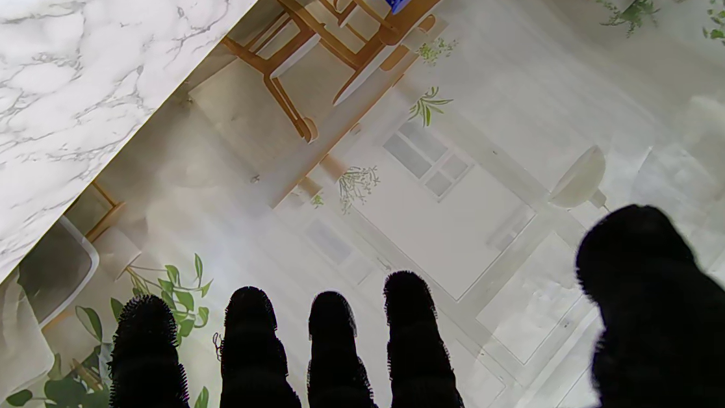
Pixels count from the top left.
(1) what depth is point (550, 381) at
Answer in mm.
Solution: It's roughly 649 mm from the lens.
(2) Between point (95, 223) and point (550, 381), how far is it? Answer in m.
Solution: Approximately 0.83 m.
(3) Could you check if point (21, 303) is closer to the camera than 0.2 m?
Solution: no
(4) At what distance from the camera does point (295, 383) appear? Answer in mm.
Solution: Roughly 615 mm.
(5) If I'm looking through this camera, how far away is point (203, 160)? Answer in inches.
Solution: Estimated at 24 in.
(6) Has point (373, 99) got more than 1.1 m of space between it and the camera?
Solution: no
